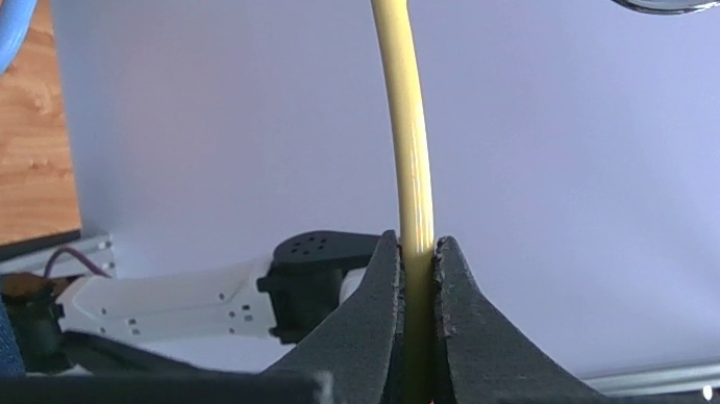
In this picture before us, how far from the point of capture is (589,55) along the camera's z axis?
33.63 inches

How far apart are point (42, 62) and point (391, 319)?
0.924m

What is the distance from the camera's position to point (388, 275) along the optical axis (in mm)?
119

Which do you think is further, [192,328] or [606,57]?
[606,57]

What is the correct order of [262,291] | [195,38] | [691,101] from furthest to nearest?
[195,38]
[691,101]
[262,291]

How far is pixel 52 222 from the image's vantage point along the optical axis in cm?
88.5

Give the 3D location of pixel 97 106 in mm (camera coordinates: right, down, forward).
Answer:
(-362, -134, 967)

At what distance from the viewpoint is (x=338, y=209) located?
930 millimetres

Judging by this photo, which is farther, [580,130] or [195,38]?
[195,38]

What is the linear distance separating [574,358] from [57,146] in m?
0.739

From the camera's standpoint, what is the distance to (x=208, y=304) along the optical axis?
1.969ft

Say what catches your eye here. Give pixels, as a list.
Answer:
- metal hook [691, 6]

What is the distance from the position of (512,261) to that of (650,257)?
0.183m

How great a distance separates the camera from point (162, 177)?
96.5cm

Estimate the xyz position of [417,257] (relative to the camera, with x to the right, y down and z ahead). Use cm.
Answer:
(1.1, 1.0, 12.6)

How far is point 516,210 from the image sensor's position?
89.1cm

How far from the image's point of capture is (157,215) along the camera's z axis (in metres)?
0.972

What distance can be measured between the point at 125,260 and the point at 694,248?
0.778 meters
